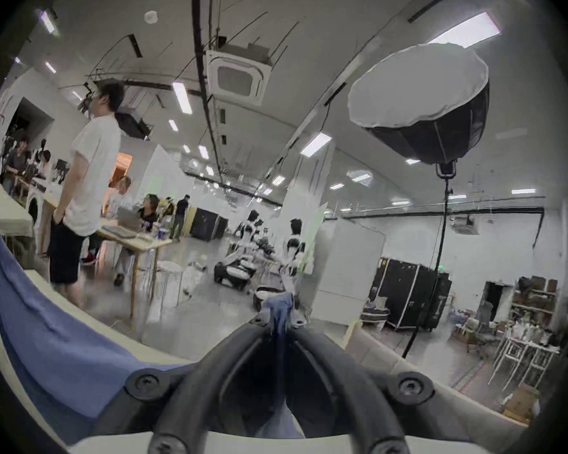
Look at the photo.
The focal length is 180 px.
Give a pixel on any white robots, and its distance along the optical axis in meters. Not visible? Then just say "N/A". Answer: (292, 246), 2.65 m
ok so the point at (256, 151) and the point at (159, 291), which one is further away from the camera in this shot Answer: the point at (256, 151)
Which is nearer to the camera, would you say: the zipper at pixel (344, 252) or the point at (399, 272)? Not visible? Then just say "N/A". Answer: N/A
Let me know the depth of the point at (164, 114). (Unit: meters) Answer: about 5.55 m
